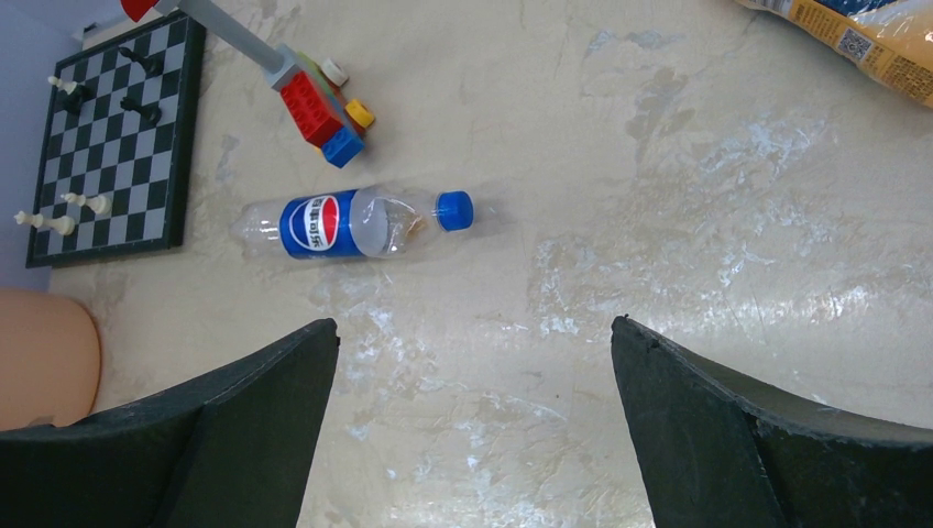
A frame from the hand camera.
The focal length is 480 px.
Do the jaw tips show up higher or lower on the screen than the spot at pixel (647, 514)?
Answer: Higher.
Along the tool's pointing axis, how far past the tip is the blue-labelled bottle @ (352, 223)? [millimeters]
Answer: 209 millimeters.
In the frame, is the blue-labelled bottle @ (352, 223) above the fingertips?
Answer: Yes.
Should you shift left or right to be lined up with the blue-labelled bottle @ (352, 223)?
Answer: Left.
